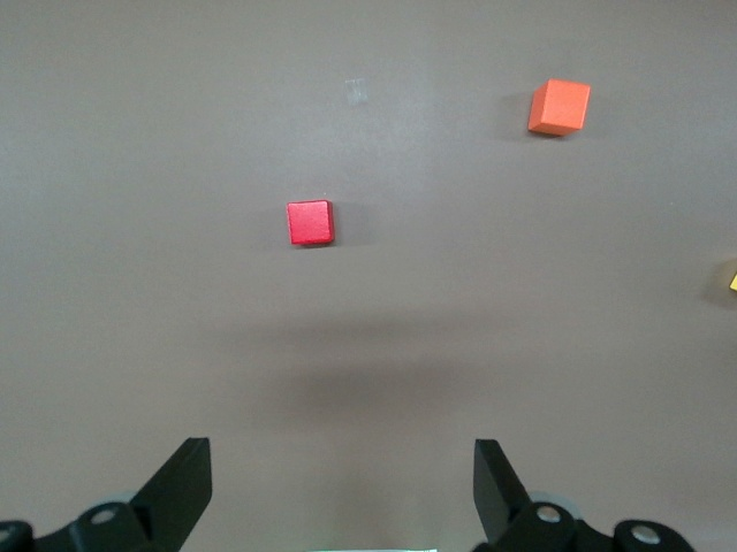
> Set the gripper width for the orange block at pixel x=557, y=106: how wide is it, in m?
0.064
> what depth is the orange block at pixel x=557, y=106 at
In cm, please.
51.0
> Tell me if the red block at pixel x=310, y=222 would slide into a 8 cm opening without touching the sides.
Yes.
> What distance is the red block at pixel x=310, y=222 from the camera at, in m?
0.532
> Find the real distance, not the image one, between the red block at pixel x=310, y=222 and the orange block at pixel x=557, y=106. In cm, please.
31.7
